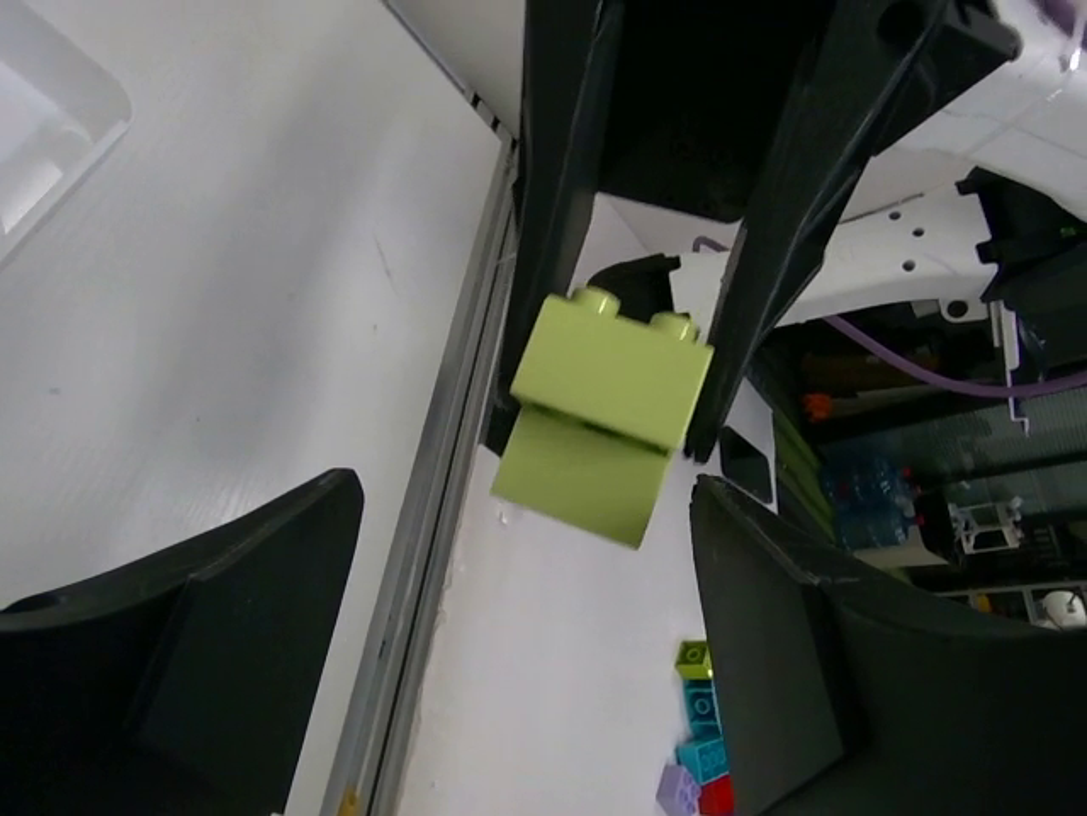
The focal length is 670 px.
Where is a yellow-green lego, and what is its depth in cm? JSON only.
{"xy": [605, 386], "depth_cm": 11.9}
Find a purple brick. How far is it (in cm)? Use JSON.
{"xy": [676, 791], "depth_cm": 57.3}
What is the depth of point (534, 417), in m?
0.126
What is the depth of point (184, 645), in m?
0.080
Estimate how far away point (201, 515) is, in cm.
32.5
